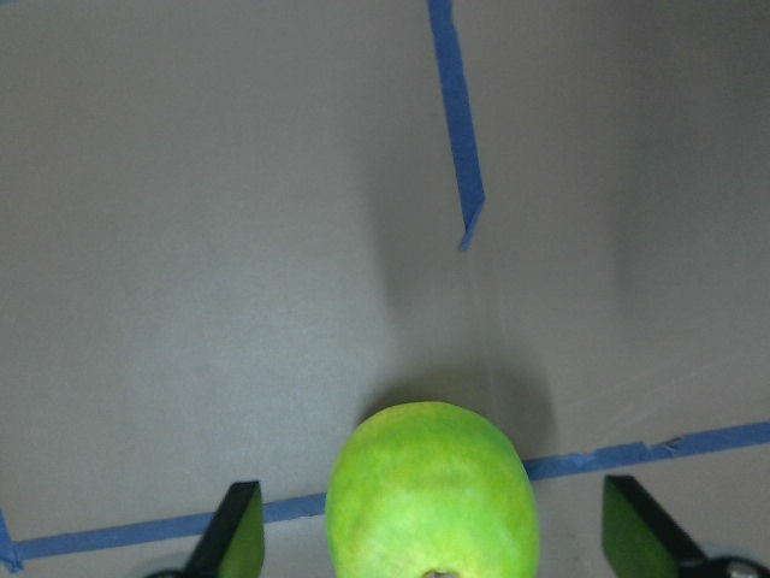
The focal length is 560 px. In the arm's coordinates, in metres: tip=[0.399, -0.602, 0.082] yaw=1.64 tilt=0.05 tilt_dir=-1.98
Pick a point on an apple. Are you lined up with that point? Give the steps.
Apple: at (428, 499)
Going straight down, the gripper lands at: (427, 450)
Gap right in the image ≈ 0.000 m
Gap up in the image ≈ -0.014 m
Image right, in the arm's axes = (cos(yaw), sin(yaw)) = (cos(1.64), sin(1.64)) = (-0.069, 0.998)
Image up, in the arm's axes = (-sin(yaw), cos(yaw)) = (-0.998, -0.069)
Move = gap right · image right + gap up · image up = 0.000 · (-0.069, 0.998) + (-0.014) · (-0.998, -0.069) = (0.014, 0.001) m
New position = tip + move = (0.399, -0.602) + (0.014, 0.001) = (0.413, -0.601) m
Length of the move = √(0.014² + 0.001²) = 0.014 m
Lined up (within 0.02 m)? 0.014 < 0.02, so yes
